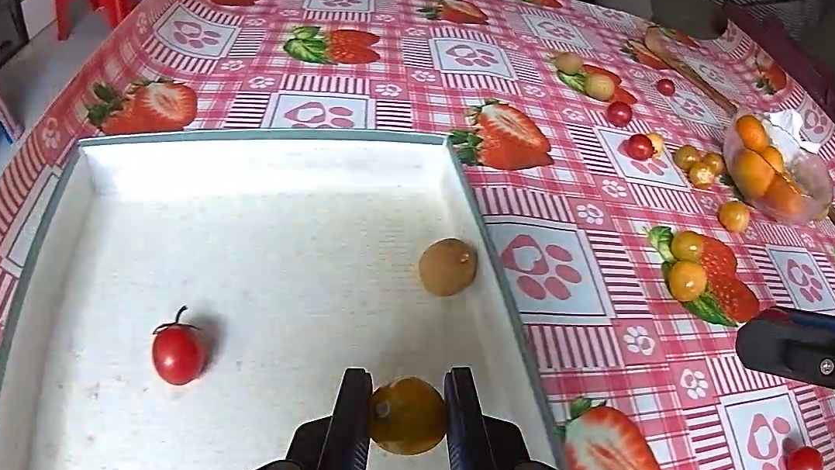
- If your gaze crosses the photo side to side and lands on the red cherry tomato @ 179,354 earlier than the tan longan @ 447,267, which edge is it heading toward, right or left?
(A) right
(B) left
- A
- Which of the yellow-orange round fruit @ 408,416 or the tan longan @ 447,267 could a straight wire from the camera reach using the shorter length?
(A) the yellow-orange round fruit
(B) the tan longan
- A
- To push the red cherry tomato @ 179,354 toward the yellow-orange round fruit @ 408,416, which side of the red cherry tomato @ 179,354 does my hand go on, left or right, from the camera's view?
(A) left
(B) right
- A
